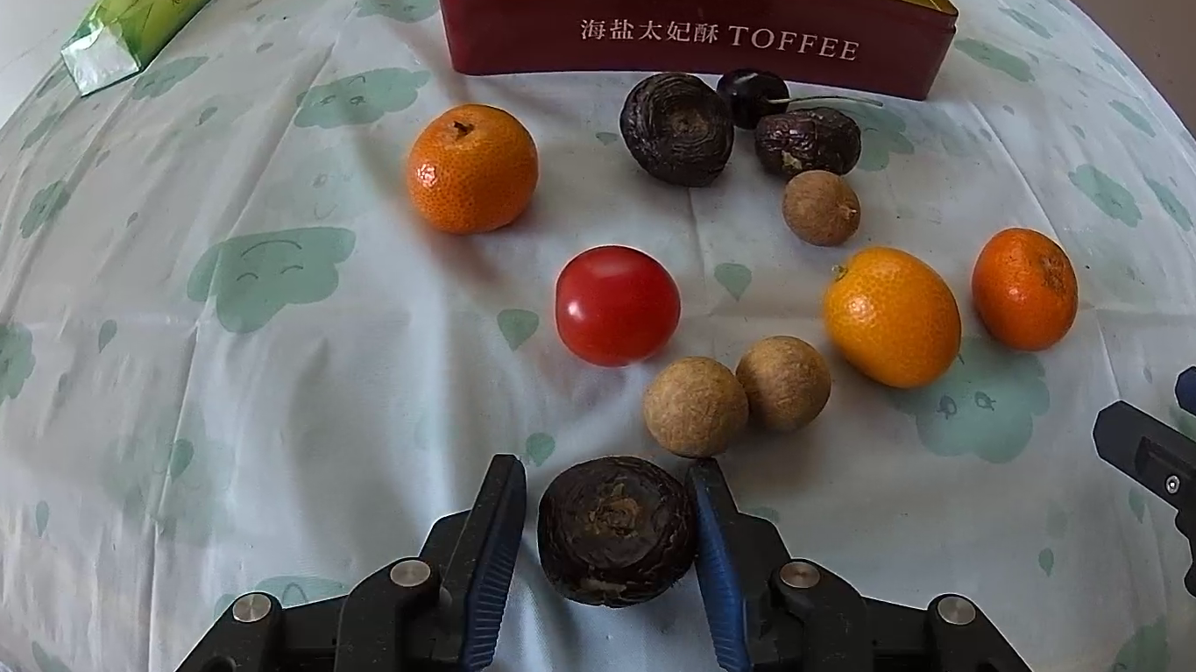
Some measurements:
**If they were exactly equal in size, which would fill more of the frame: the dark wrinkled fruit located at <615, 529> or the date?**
the dark wrinkled fruit

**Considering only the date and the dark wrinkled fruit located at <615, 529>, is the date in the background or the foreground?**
the background

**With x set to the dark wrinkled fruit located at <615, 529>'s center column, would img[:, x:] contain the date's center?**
yes

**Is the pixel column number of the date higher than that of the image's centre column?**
yes

